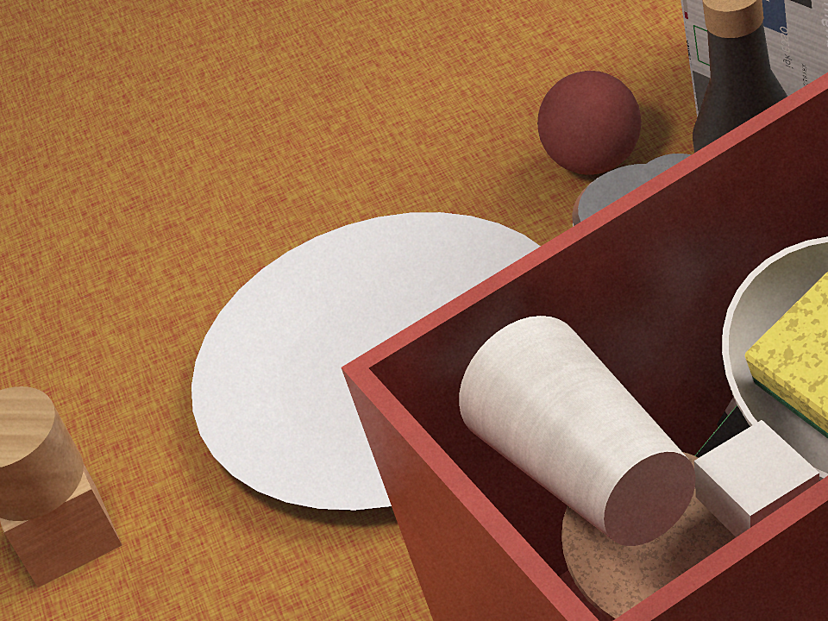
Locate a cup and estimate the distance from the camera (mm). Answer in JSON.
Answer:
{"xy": [575, 430], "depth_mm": 763}

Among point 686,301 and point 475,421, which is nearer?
point 475,421

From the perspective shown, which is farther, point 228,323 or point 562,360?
point 228,323

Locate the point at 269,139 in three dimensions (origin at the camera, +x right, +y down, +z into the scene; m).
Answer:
(-0.105, -0.124, 1.306)

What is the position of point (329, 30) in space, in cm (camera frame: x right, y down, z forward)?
(-6.5, -21.5, 138.4)

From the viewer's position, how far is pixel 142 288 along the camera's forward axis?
122.2 centimetres

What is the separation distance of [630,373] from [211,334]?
33.4cm

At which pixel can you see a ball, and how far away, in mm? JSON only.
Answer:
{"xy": [589, 122], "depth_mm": 1154}

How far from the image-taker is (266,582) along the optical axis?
40.23 inches

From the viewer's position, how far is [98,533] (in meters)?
1.050

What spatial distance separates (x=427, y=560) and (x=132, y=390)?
34.0 cm

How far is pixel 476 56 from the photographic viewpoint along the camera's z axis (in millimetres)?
1321

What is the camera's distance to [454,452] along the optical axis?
2.872ft

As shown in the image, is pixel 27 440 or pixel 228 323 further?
pixel 228 323

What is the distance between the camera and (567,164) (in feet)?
3.859

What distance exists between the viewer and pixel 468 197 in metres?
1.214

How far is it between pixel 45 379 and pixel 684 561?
0.528m

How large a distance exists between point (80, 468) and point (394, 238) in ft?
0.880

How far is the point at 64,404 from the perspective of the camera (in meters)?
1.160
